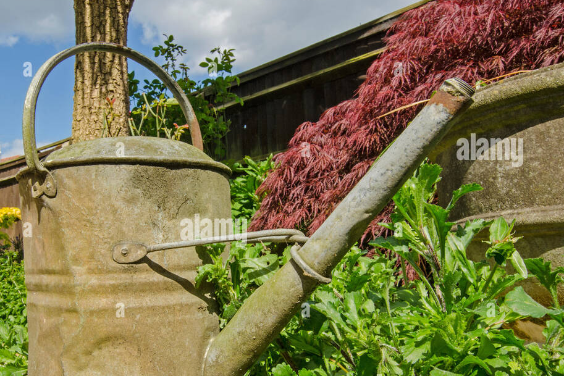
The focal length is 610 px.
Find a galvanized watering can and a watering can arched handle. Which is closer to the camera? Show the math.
Galvanized watering can: at (146, 274), depth: about 63.9 cm
Watering can arched handle: at (97, 48), depth: about 71.2 cm
Comparison: 63.9 < 71.2
Closer: galvanized watering can
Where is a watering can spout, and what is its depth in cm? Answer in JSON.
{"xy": [328, 244], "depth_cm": 56.5}
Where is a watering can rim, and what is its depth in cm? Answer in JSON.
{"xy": [132, 154], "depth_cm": 63.6}
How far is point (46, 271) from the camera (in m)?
0.67
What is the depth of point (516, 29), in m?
0.90
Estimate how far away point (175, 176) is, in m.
0.65
